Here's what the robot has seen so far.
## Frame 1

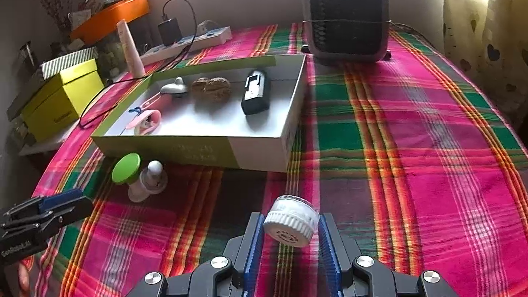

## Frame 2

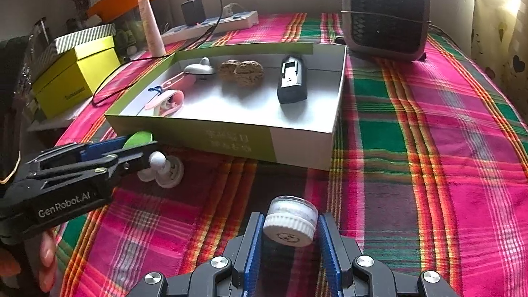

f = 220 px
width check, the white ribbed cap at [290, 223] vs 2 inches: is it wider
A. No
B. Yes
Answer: A.
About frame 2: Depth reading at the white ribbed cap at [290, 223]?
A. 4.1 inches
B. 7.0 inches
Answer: A.
